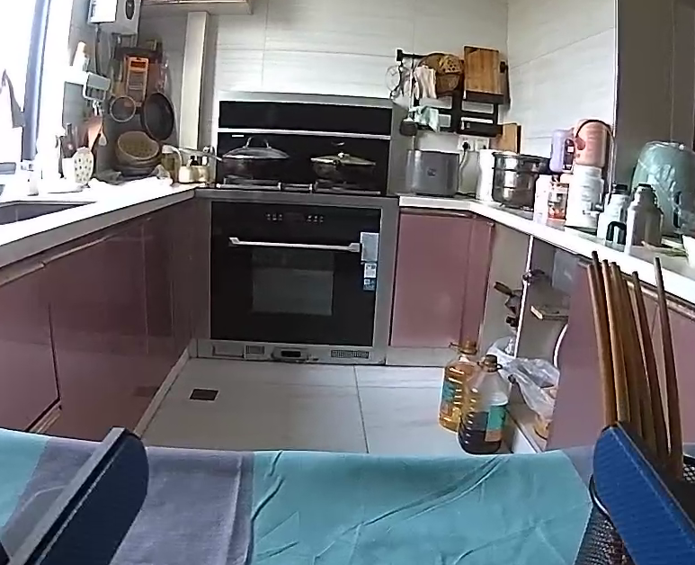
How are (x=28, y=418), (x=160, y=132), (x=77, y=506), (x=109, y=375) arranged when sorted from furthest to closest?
(x=160, y=132), (x=109, y=375), (x=28, y=418), (x=77, y=506)

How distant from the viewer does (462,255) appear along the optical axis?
247.8 centimetres

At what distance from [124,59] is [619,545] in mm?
2868

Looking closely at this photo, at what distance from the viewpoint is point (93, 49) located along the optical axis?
2.158 metres

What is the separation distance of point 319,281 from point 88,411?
137.2cm

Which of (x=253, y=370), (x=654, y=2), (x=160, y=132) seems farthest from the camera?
(x=160, y=132)

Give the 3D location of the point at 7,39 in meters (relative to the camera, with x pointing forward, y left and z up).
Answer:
(1.726, 1.350, 0.945)

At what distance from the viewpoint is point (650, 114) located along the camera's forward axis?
1706 mm

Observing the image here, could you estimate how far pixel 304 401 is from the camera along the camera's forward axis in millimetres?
2183

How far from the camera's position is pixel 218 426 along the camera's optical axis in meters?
1.925

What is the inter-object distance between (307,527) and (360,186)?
233.3cm

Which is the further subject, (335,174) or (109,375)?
(335,174)

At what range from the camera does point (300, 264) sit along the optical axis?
96.80 inches

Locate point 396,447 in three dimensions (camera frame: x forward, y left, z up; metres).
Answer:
(1.858, -0.165, -0.572)

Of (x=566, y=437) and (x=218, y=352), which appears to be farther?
(x=218, y=352)

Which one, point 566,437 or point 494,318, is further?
point 494,318

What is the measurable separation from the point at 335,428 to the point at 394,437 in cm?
21.7

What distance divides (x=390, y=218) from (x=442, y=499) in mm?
2089

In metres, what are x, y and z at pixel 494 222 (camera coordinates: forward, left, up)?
(2.176, -0.594, 0.241)

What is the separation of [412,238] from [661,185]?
45.73 inches

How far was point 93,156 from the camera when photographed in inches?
89.02

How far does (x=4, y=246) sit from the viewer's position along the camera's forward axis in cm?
83.9

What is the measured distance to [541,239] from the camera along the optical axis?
1.730 meters
